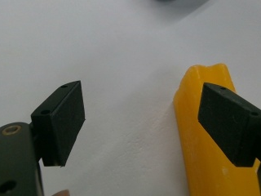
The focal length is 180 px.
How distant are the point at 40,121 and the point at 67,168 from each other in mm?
111

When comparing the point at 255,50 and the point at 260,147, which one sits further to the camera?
the point at 255,50

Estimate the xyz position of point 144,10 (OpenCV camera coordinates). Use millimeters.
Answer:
(19, -124, 251)

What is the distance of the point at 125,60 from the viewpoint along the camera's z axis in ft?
0.710

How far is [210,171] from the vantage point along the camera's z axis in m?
0.112

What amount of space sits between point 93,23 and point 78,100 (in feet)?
0.580

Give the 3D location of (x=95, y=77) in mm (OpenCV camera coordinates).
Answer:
(-40, -24, 206)

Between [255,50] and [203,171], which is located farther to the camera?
[255,50]

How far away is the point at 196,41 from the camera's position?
229mm

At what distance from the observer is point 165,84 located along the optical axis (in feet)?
0.666

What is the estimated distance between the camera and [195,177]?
0.455ft

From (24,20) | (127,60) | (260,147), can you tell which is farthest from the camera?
(24,20)

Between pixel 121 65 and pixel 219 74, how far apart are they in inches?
4.48

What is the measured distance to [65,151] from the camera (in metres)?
0.080

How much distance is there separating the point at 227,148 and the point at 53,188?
0.482 feet

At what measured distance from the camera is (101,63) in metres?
0.214

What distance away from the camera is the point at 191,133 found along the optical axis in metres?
0.142
